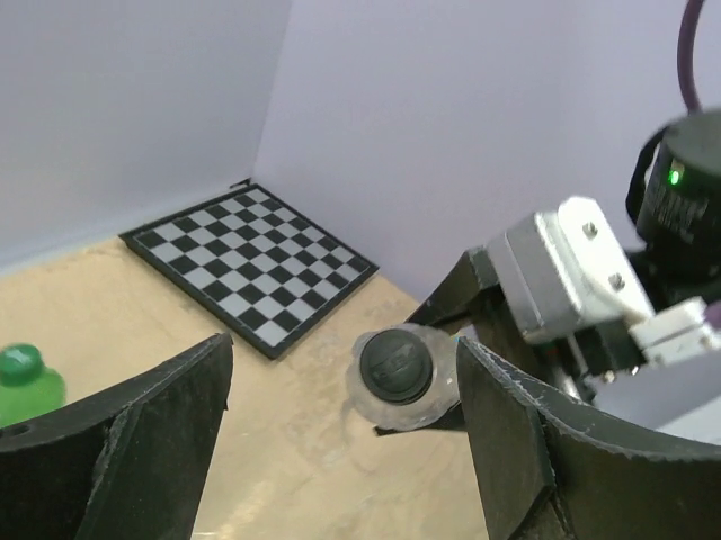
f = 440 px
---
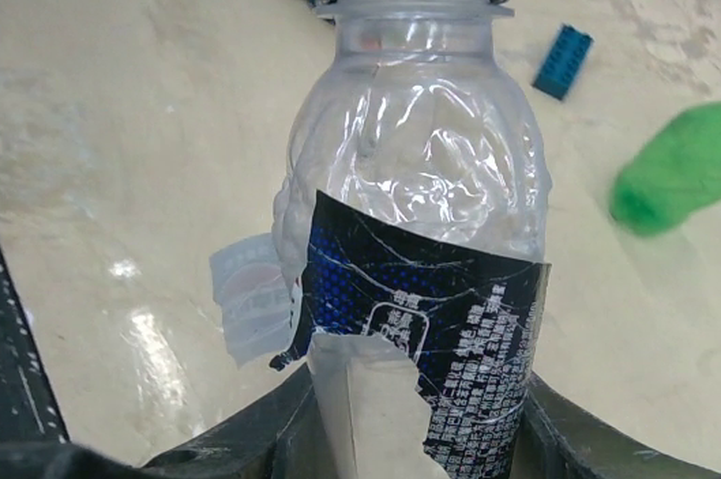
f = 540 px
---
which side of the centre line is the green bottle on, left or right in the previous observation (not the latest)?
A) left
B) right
A
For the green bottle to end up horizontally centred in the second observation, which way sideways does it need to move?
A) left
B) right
A
